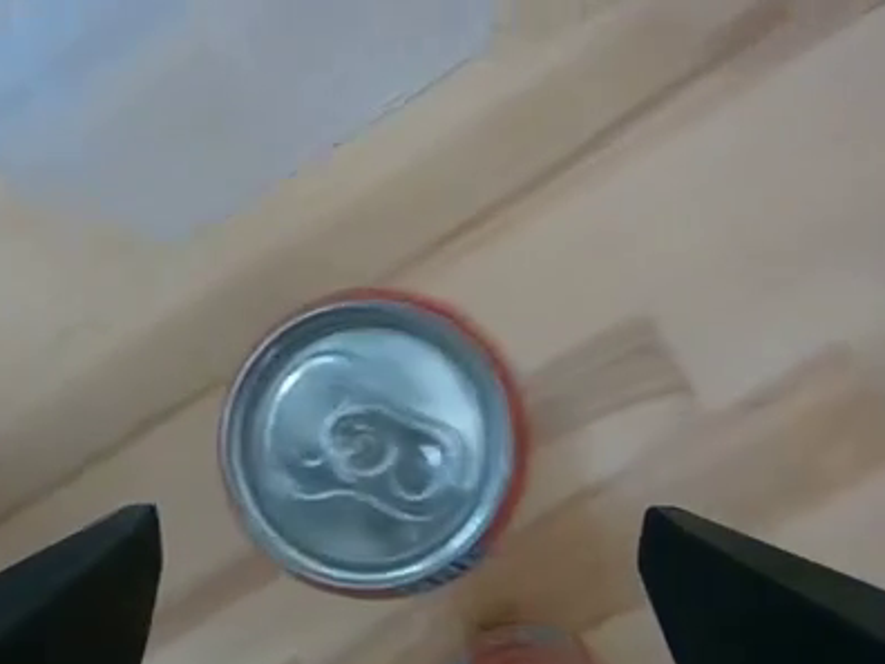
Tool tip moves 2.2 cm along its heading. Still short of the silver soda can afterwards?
yes

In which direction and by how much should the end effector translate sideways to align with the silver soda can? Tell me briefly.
About 0.4 cm left.

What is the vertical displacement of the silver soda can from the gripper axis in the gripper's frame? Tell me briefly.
Estimate: 0.5 cm up.

